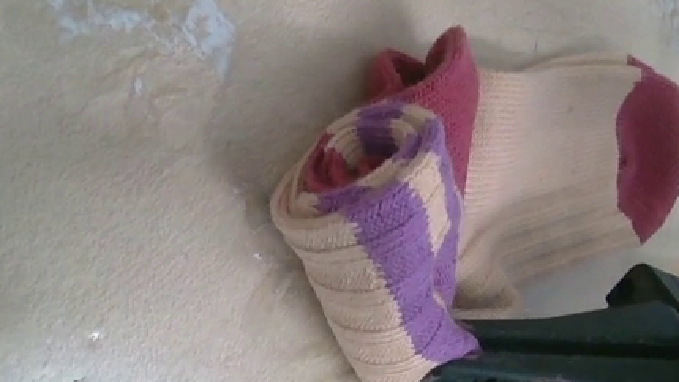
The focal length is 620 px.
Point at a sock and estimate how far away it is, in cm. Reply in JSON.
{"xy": [368, 209], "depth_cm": 12.6}
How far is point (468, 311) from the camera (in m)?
0.20
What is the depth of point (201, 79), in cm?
14.0
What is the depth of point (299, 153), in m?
0.16
